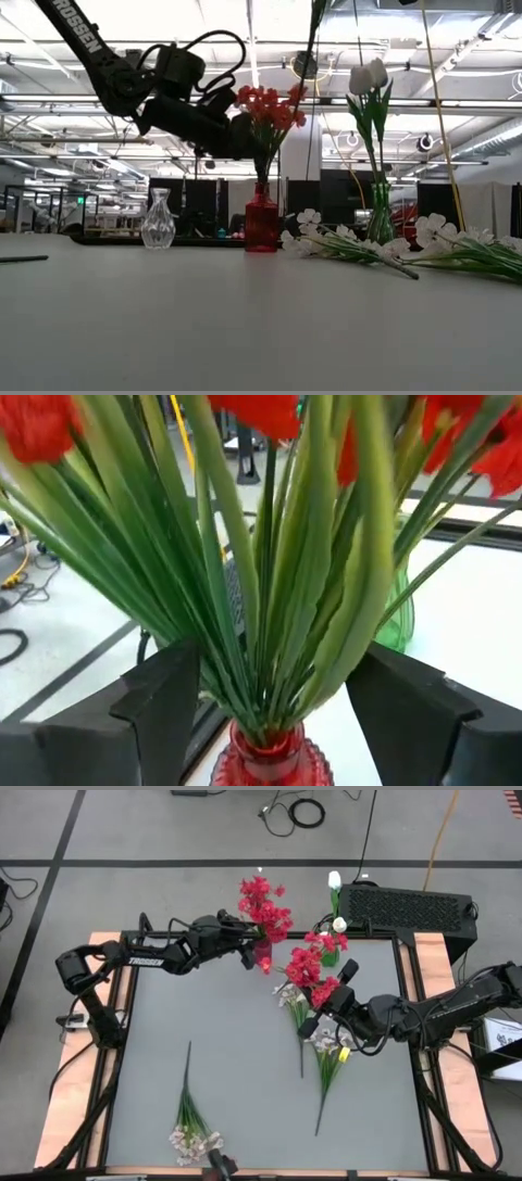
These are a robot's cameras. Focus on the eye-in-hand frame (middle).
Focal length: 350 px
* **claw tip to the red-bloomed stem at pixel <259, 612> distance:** 1.0 inches.
